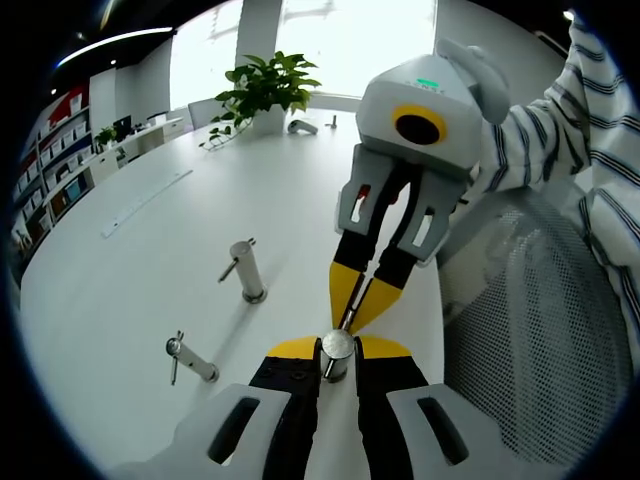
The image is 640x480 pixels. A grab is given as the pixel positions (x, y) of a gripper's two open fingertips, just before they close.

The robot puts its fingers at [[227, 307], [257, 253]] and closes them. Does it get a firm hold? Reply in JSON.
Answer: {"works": true}

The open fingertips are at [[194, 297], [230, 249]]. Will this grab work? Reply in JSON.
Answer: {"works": false, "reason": "misses"}

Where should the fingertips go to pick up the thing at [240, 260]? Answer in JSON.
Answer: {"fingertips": [[218, 266], [273, 290]]}

